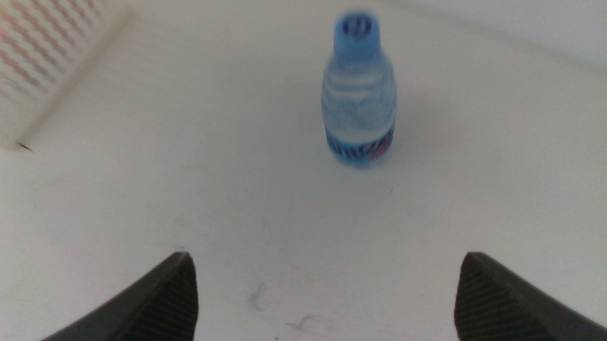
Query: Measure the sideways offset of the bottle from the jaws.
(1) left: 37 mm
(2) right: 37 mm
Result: 2
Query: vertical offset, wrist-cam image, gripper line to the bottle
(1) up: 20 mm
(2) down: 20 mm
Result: 1
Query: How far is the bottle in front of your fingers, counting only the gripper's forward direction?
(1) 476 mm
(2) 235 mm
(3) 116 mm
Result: 2
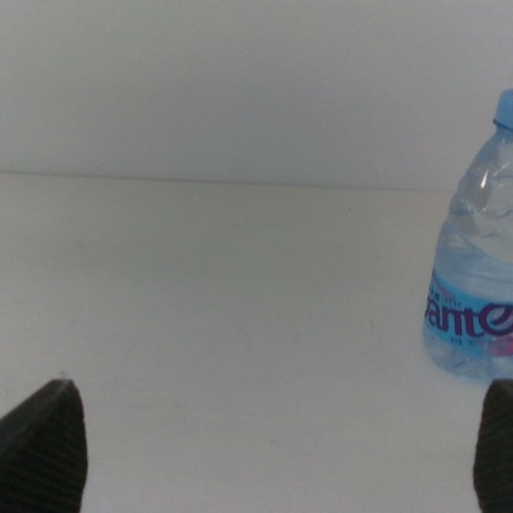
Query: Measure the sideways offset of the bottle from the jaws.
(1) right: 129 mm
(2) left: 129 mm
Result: 1
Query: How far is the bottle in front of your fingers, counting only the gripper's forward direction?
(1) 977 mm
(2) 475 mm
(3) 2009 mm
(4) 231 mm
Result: 4
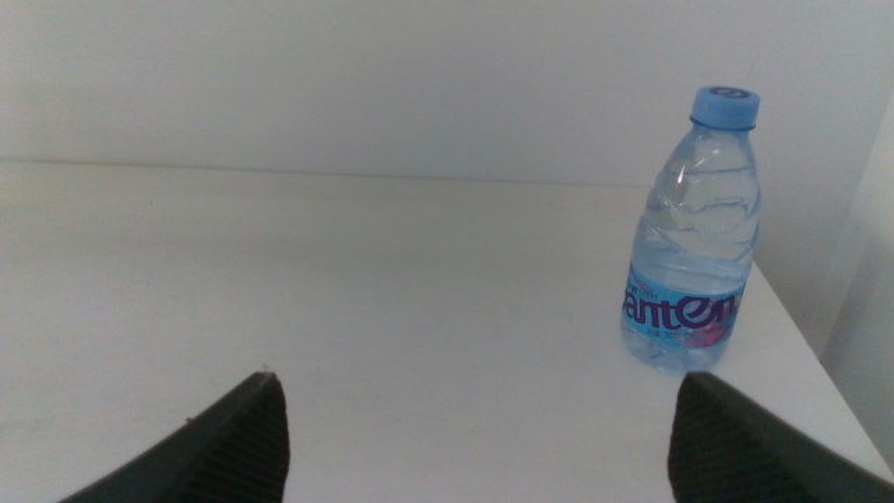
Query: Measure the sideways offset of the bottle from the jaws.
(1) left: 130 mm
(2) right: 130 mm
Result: 2
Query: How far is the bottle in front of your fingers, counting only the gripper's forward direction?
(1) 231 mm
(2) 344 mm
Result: 1
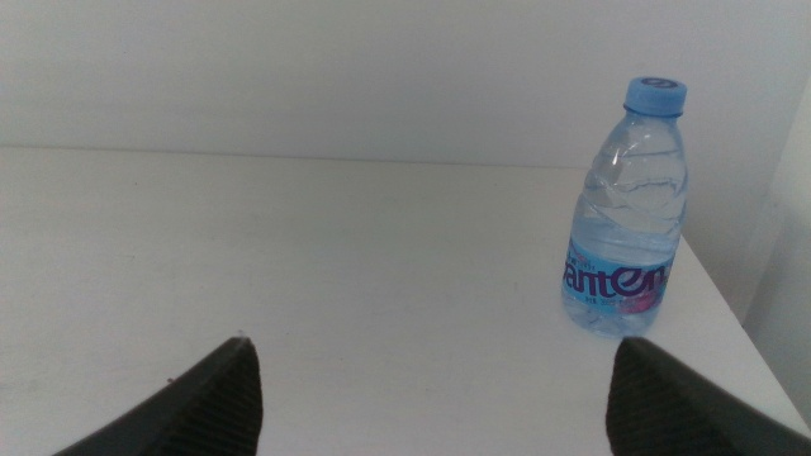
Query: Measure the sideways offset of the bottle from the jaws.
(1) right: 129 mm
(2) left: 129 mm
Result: 1
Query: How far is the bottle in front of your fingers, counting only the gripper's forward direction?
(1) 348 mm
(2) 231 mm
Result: 2
